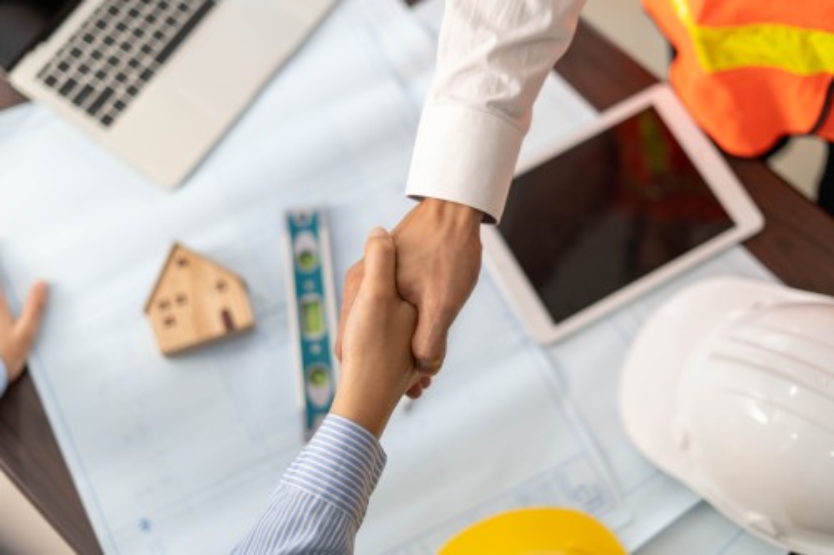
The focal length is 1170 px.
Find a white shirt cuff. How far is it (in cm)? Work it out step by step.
Location: (464, 159)
Opposite edges: (417, 130), (509, 185)
Apparent size = √((509 - 417)² + (185 - 130)²) = 107 px
Real size ≈ 8.8 cm
Depth = focal length × real size / apparent size = 1170 × 8.8 / 107 = 96.2 cm
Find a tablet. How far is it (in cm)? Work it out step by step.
Location: (612, 215)
Opposite edges: (502, 289), (713, 149)
Apparent size = √((713 - 502)² + (289 - 149)²) = 253 px
Real size ≈ 24.2 cm
Depth = focal length × real size / apparent size = 1170 × 24.2 / 253 = 111.9 cm
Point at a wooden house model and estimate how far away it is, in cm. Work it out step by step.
Location: (195, 302)
Opposite edges: (145, 307), (247, 297)
Apparent size = √((247 - 145)² + (307 - 297)²) = 102 px
Real size ≈ 9.6 cm
Depth = focal length × real size / apparent size = 1170 × 9.6 / 102 = 110.1 cm
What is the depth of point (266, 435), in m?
1.07
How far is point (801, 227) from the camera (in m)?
1.12
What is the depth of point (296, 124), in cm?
119.9
